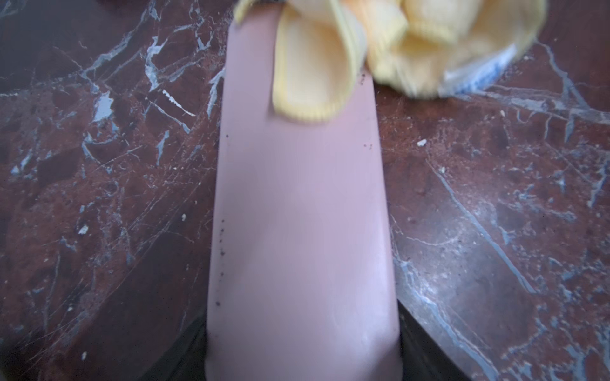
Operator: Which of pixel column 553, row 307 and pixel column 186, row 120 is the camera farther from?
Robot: Pixel column 186, row 120.
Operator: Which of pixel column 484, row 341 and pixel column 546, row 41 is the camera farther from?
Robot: Pixel column 546, row 41.
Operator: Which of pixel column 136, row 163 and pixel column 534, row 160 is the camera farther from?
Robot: Pixel column 136, row 163.
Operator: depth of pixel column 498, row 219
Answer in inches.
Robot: 4.2 inches.
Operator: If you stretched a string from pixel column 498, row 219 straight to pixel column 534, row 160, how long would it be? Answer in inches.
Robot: 1.4 inches.
